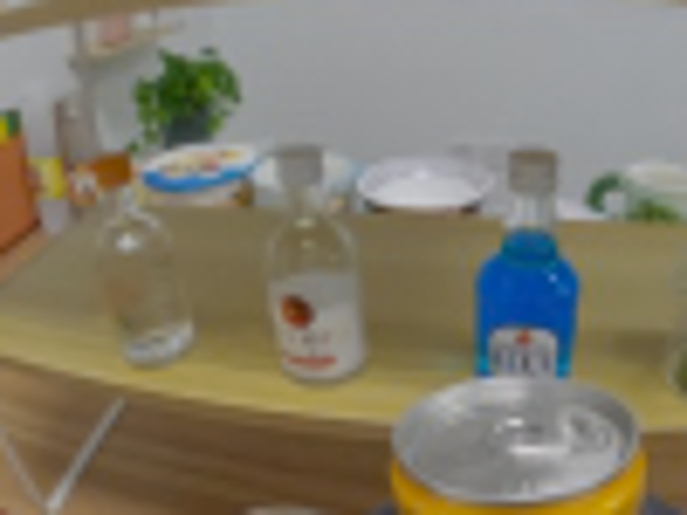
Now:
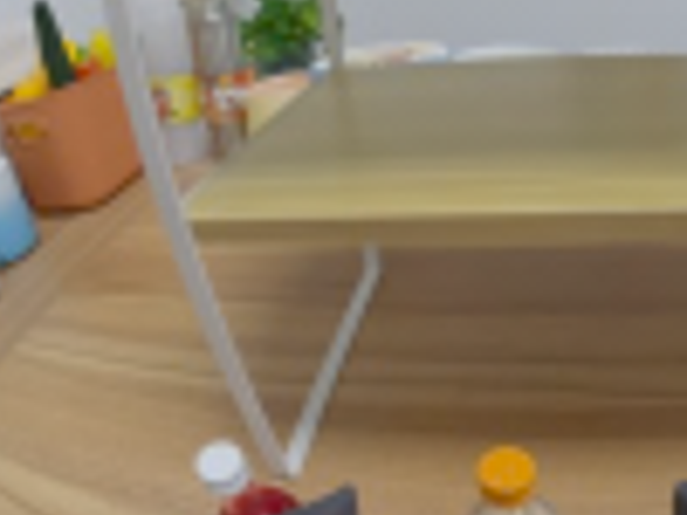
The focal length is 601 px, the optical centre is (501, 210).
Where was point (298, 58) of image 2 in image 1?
[192, 120]
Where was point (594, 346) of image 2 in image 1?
[283, 453]
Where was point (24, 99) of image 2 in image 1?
out of view
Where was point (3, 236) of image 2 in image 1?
out of view
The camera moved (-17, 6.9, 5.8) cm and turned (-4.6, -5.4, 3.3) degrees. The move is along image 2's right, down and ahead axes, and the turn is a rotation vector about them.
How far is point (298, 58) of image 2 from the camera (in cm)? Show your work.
Same point in image 1: (192, 120)
Lens distortion: too large to triangulate
Estimated depth ≈ 132.7 cm
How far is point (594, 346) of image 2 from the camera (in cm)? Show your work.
Same point in image 1: (283, 453)
Lens distortion: too large to triangulate
Estimated depth ≈ 36.4 cm
